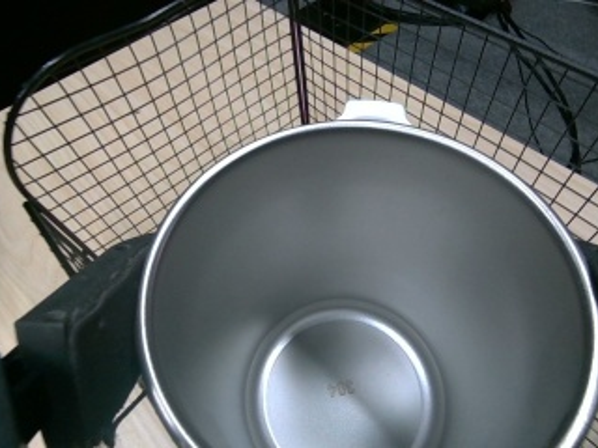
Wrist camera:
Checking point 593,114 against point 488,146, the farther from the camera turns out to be point 593,114.
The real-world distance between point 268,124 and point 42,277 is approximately 227 mm.
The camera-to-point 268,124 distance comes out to 389 mm.
